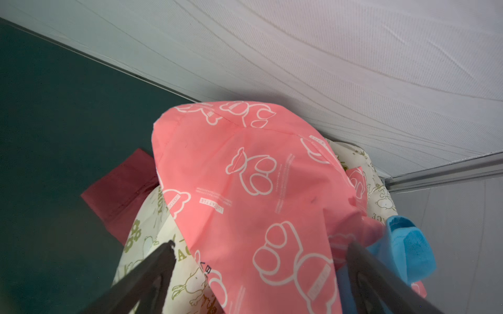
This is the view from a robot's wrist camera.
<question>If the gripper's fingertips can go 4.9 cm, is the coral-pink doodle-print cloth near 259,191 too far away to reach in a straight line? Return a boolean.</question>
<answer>True</answer>
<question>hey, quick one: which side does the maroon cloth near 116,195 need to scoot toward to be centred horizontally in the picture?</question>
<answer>right</answer>
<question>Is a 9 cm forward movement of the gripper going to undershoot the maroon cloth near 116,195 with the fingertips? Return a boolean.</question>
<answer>True</answer>
